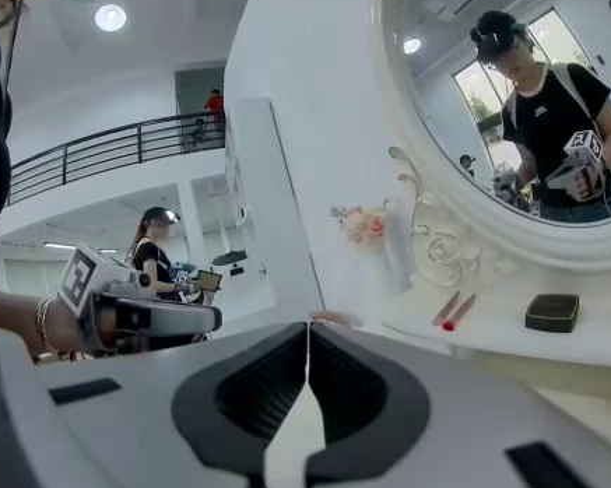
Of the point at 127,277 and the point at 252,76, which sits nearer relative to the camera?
the point at 127,277

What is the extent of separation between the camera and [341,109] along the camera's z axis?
560 mm

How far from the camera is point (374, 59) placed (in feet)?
1.10

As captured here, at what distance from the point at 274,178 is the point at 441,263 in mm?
932

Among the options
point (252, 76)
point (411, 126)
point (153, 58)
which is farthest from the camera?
point (153, 58)

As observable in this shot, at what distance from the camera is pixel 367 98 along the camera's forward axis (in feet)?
1.48

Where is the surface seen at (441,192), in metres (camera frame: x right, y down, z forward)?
(0.237, -0.086, 0.321)

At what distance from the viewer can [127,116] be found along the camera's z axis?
295.2 centimetres

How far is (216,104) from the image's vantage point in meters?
3.40

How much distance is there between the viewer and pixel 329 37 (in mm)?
476

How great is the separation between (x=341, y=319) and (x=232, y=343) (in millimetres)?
861

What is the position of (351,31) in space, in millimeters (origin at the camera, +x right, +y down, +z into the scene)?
(118, -558, 389)

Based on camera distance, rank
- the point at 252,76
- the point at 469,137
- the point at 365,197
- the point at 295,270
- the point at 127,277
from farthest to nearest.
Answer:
the point at 252,76 > the point at 295,270 > the point at 365,197 > the point at 469,137 > the point at 127,277

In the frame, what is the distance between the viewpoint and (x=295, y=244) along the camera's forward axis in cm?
111.1

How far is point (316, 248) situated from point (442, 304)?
29.12 inches

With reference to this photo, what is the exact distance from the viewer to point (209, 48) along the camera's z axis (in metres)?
3.06

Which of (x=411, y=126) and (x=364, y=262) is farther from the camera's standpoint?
(x=364, y=262)

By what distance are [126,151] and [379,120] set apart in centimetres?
432.9

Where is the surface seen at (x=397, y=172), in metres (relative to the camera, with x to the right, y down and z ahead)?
(0.215, -0.164, 0.448)

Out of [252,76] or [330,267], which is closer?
[330,267]

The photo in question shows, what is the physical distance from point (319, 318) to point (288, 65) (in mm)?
1208

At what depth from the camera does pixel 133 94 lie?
2.95m

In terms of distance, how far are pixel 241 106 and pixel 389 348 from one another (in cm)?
133.4
